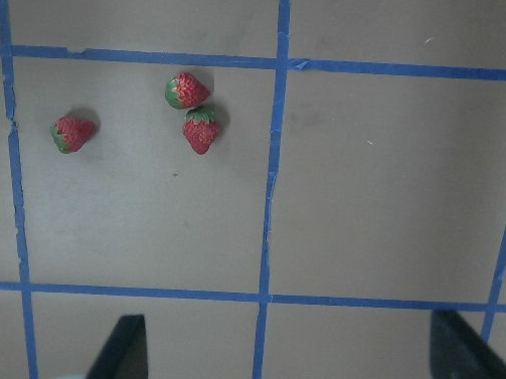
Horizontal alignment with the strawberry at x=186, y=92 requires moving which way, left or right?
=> Left
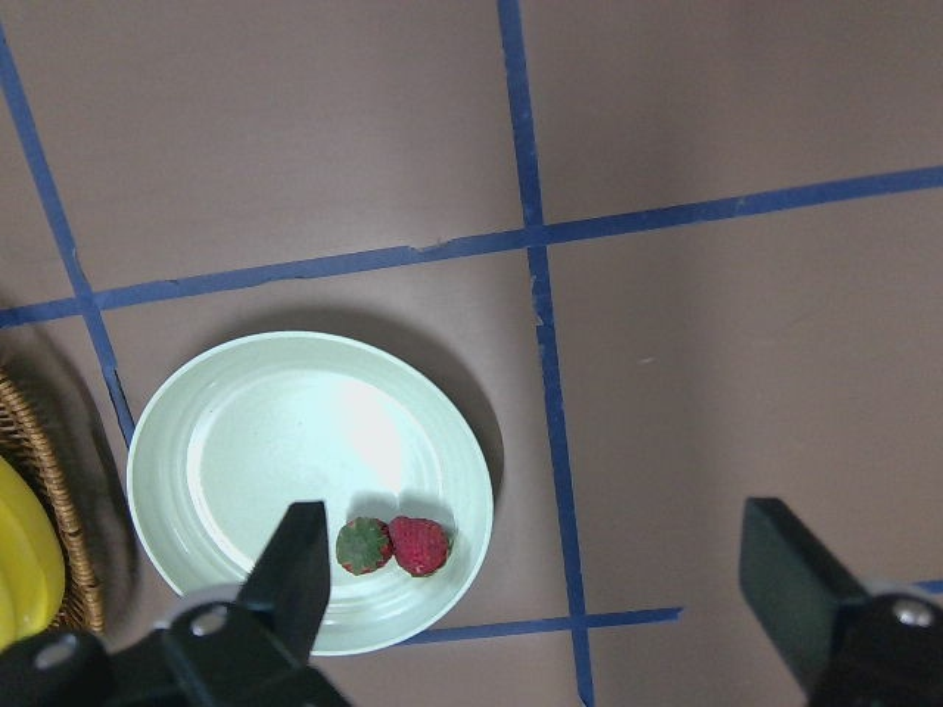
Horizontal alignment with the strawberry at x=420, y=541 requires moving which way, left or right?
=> Left
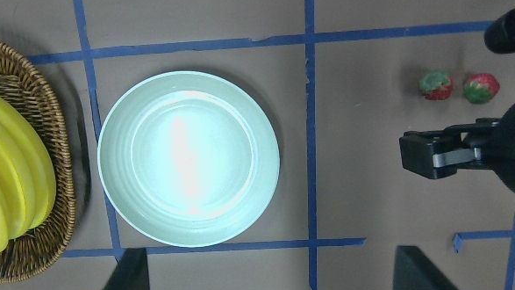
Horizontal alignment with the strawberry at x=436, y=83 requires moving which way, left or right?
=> Right
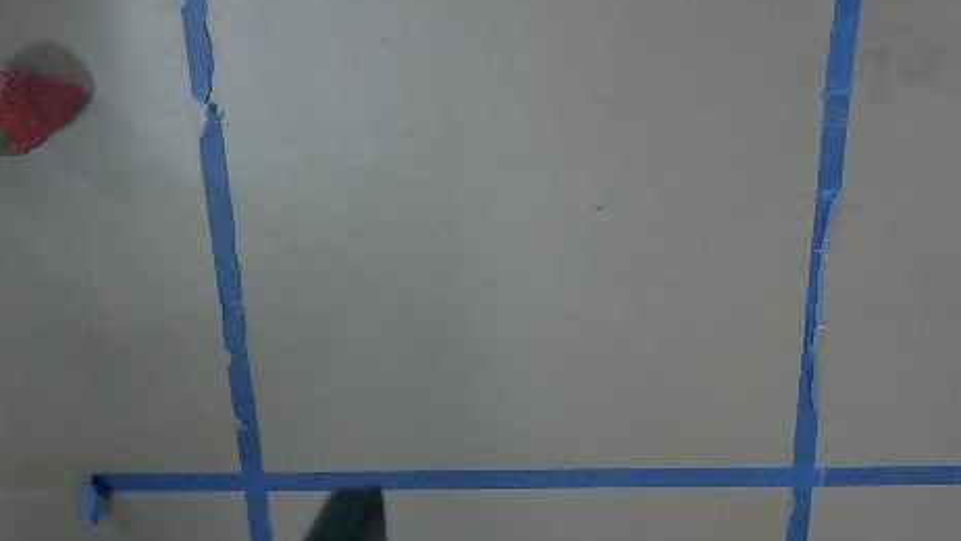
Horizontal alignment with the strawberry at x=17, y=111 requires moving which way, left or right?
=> Left
